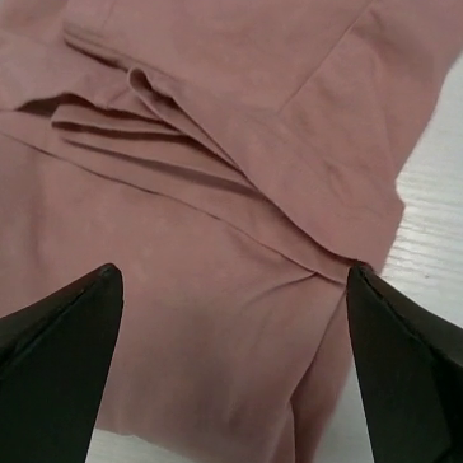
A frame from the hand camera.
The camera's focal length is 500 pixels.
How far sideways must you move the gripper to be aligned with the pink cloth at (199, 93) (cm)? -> Left 2.1 centimeters
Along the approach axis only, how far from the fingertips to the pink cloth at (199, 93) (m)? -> 0.114 meters
